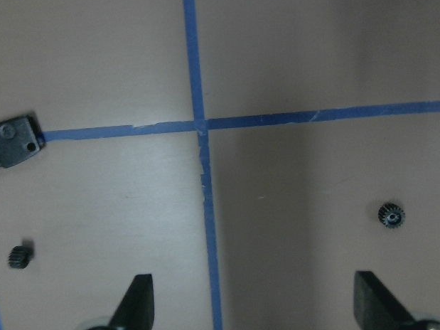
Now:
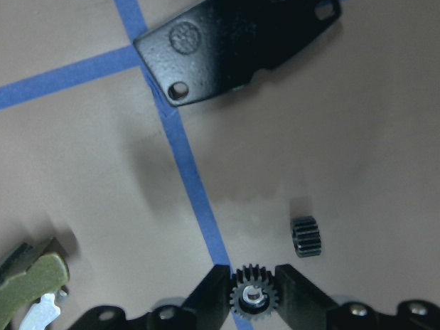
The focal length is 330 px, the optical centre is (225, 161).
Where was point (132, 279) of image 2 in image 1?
out of view
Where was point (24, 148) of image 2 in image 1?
out of view
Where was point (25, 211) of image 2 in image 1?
out of view
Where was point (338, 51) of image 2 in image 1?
[46, 165]
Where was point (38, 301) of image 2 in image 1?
out of view
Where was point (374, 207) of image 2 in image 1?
[68, 251]
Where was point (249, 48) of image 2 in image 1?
out of view
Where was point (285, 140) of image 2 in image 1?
[19, 202]
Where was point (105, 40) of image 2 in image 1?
out of view
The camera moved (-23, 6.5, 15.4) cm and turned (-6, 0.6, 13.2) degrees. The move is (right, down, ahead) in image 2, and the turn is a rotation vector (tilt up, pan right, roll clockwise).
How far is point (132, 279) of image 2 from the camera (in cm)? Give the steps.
Match in image 1: out of view, so can't triangulate
Depth ≈ 20.1 cm
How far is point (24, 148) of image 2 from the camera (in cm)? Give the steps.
Match in image 1: out of view, so can't triangulate
Depth ≈ 17.1 cm
